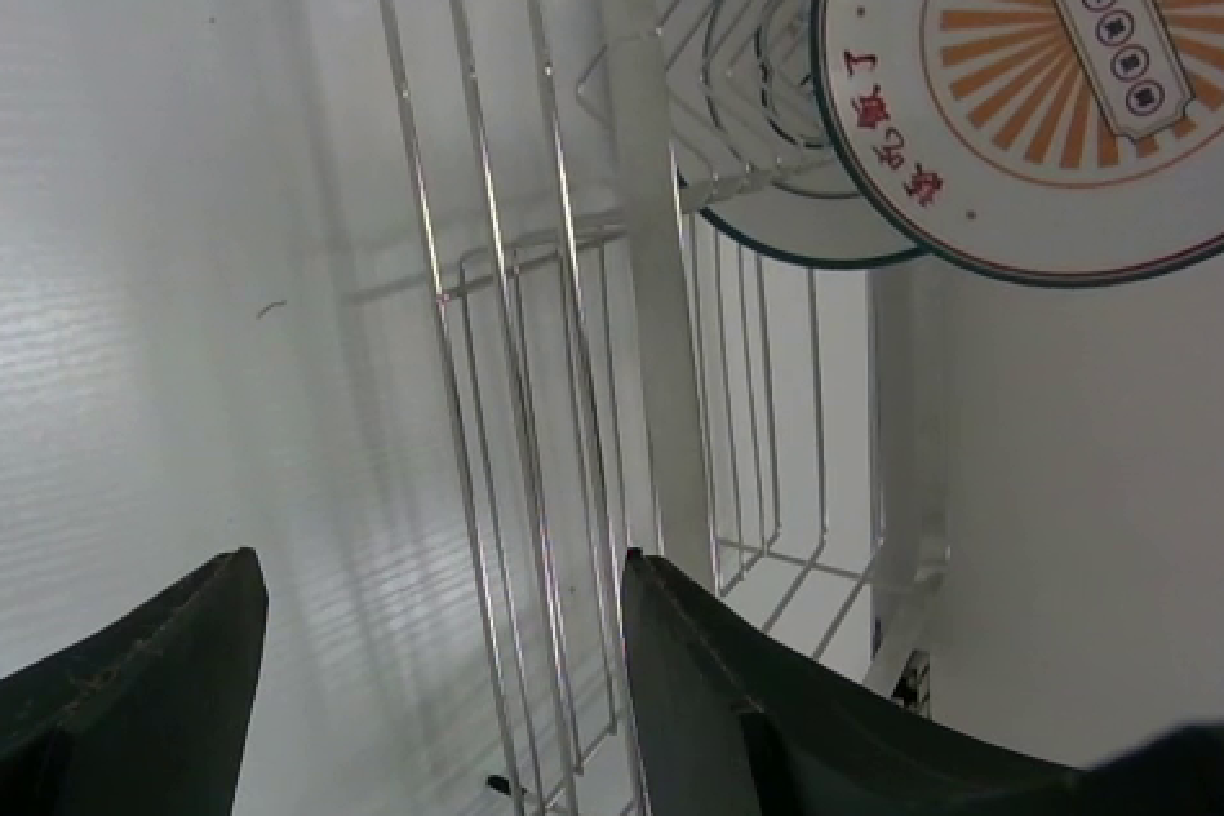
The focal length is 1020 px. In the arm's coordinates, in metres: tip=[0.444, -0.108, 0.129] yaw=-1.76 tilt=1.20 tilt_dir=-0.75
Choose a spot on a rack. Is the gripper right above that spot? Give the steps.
Rack: pixel (646, 370)
Where the gripper would land: (6, 546)
Offset right in the picture ≈ 0.111 m
Offset up in the picture ≈ 0.041 m
Picture right, in the arm's axes = (cos(yaw), sin(yaw)) = (cos(-1.76), sin(-1.76)) = (-0.188, -0.982)
Picture up, in the arm's axes = (-sin(yaw), cos(yaw)) = (0.982, -0.188)
Move = offset right × picture right + offset up × picture up = 0.111 × (-0.188, -0.982) + 0.041 × (0.982, -0.188) = (0.019, -0.117) m
Target = tip + move = (0.444, -0.108) + (0.019, -0.117) = (0.463, -0.225) m
Length of the move = √(0.019² + (-0.117)²) = 0.119 m
Lined up (within 0.02 m)? 0.119 ≥ 0.02, so no
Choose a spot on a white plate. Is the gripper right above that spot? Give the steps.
White plate: pixel (739, 45)
Where the gripper would land: (6, 546)
Offset right in the picture ≈ 0.297 m
Offset up in the picture ≈ 0.202 m
Picture right, in the arm's axes = (cos(yaw), sin(yaw)) = (cos(-1.76), sin(-1.76)) = (-0.188, -0.982)
Picture up, in the arm's axes = (-sin(yaw), cos(yaw)) = (0.982, -0.188)
Move = offset right × picture right + offset up × picture up = 0.297 × (-0.188, -0.982) + 0.202 × (0.982, -0.188) = (0.143, -0.330) m
Target = tip + move = (0.444, -0.108) + (0.143, -0.330) = (0.587, -0.438) m
Length of the move = √(0.143² + (-0.330)²) = 0.360 m
Lined up (within 0.02 m)? 0.360 ≥ 0.02, so no
